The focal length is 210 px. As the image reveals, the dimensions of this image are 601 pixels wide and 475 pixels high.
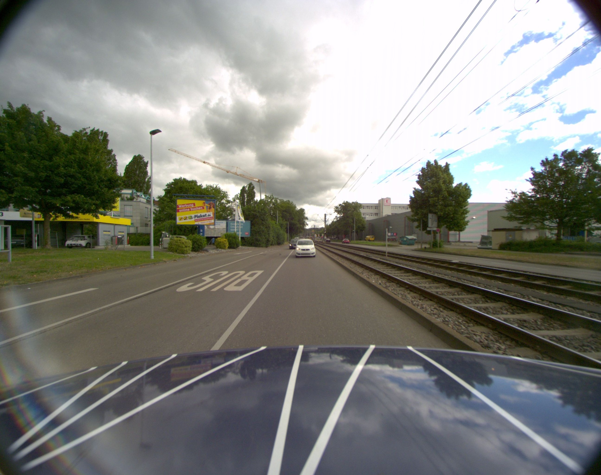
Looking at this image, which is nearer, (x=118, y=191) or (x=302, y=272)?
(x=302, y=272)

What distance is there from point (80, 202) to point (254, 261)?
10.6 meters

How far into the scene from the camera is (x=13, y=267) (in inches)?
312

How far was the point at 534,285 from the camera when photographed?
699 cm

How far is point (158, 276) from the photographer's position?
9.67m

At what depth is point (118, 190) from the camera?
14264 millimetres

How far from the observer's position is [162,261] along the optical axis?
13354 millimetres

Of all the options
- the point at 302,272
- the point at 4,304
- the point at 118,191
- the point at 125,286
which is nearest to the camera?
the point at 4,304

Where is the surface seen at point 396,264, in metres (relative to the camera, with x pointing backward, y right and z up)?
(-11.74, 5.28, -1.37)

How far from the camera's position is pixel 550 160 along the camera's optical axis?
1972 cm

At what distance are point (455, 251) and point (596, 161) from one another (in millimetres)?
12056

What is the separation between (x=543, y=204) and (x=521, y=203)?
9.74 ft

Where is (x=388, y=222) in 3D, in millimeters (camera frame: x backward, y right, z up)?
(-76648, 31638, 6177)

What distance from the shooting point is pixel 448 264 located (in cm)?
1165

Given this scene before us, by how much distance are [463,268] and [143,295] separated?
532 inches

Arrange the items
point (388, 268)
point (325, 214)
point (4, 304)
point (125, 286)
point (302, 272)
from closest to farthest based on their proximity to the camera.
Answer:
point (4, 304)
point (125, 286)
point (302, 272)
point (388, 268)
point (325, 214)

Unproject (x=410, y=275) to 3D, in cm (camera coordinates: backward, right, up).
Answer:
(-871, 448, -146)

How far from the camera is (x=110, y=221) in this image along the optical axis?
24.0m

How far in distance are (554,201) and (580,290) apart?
58.7 feet

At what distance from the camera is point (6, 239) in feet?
26.6

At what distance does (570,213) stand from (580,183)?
2.92 meters
